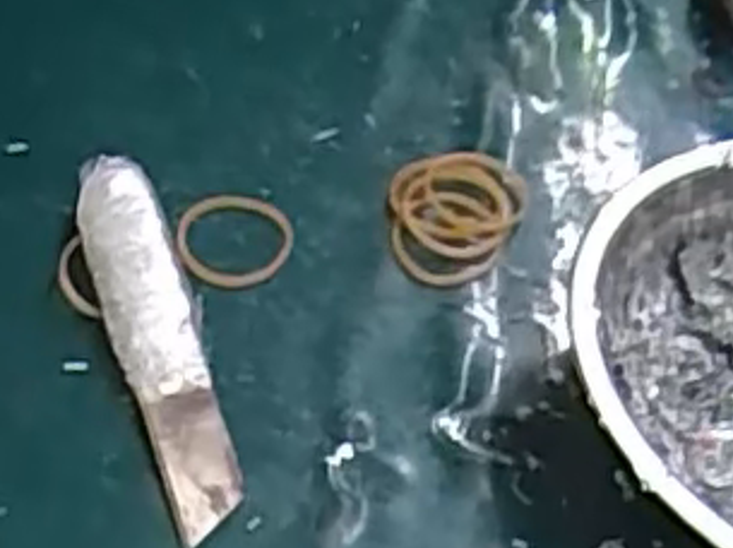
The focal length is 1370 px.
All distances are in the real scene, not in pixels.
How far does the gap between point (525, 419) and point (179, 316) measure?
0.286ft

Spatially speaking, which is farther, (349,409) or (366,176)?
(366,176)

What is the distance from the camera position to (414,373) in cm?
33.7

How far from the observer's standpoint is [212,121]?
384 millimetres

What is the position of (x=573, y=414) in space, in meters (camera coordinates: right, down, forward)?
(0.049, 0.034, 0.334)

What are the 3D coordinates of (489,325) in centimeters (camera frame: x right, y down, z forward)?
(3.1, 1.3, 34.9)

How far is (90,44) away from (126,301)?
4.85 inches

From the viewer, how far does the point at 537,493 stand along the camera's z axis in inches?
12.63

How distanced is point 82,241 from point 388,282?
0.079m

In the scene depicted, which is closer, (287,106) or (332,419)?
(332,419)

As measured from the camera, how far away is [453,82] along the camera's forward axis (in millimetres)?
403

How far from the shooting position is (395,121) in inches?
15.43

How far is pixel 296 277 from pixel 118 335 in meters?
0.052

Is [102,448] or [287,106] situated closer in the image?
[102,448]

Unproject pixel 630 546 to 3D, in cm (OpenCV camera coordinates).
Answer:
(5.9, 6.1, 31.5)

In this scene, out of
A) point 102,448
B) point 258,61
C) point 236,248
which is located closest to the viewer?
point 102,448

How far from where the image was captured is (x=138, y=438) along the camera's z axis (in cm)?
31.8

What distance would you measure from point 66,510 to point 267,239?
93 millimetres

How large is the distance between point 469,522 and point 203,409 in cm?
6.7

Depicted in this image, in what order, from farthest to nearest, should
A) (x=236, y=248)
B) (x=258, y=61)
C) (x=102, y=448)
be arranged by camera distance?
1. (x=258, y=61)
2. (x=236, y=248)
3. (x=102, y=448)

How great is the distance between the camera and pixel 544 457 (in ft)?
1.076

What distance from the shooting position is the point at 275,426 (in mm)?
323

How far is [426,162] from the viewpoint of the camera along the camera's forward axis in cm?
37.8
